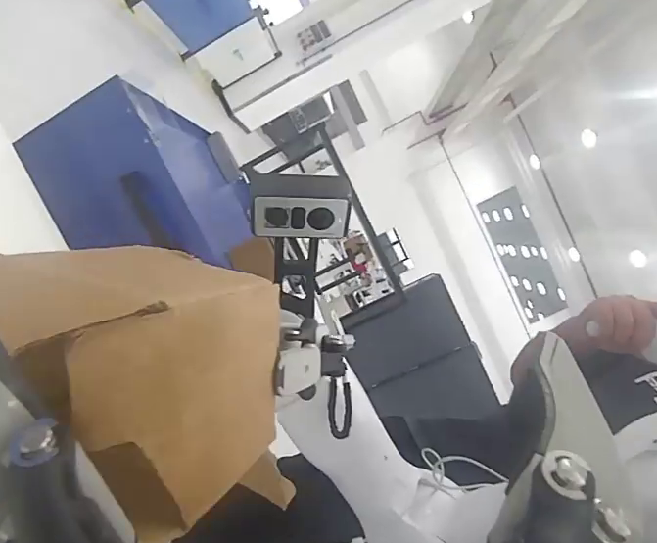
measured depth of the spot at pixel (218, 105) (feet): 19.7
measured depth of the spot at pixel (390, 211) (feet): 25.5
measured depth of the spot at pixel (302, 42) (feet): 19.5
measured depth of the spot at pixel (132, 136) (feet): 2.2
